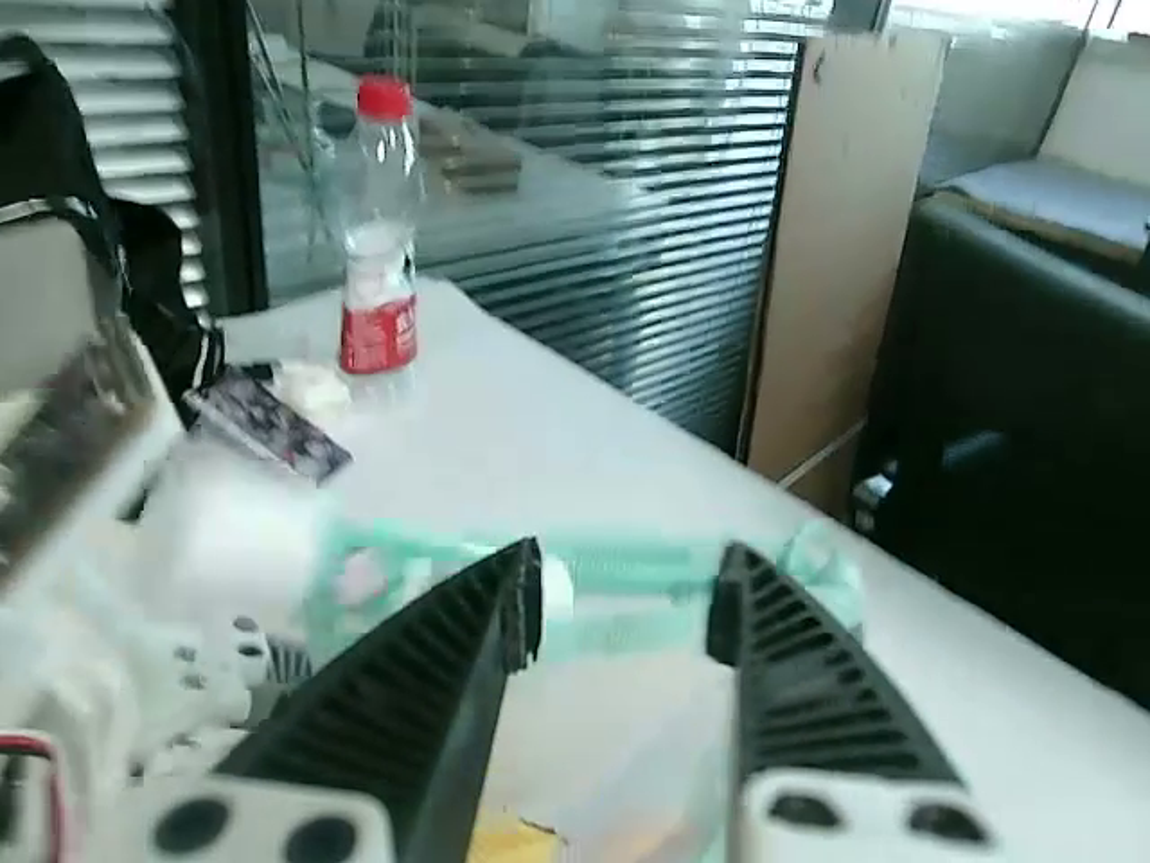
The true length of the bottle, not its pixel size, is 8.2 inches.
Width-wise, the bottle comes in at 1.8 inches.
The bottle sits 20.2 inches from the camera.
